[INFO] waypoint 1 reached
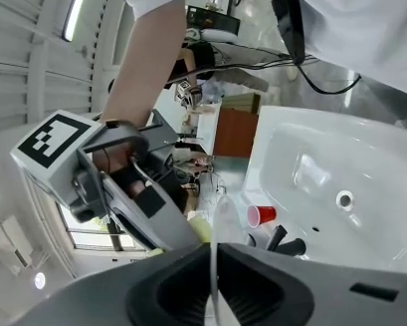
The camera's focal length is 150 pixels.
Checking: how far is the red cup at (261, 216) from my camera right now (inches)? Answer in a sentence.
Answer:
It's 16.4 inches away.
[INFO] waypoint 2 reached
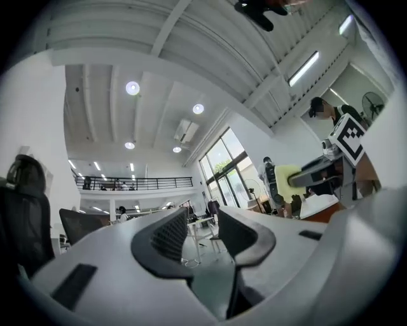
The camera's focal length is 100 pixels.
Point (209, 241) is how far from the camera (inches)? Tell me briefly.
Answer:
Depth: 90.4 inches.
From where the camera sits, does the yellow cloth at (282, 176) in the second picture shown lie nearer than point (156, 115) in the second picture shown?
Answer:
Yes.
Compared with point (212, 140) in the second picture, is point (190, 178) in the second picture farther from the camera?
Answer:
Yes.
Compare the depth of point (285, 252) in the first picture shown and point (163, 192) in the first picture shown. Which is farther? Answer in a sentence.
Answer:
Point (285, 252) in the first picture shown is the farther one.
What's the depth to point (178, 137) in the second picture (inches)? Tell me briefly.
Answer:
About 207.6 inches from the camera.
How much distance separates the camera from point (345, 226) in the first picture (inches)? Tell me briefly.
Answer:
Depth: 11.2 inches.
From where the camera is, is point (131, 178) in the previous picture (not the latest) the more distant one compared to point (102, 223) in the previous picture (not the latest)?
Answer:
No.
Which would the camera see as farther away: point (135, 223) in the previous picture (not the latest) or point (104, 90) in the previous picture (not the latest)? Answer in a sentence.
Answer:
The more distant is point (104, 90) in the previous picture (not the latest).
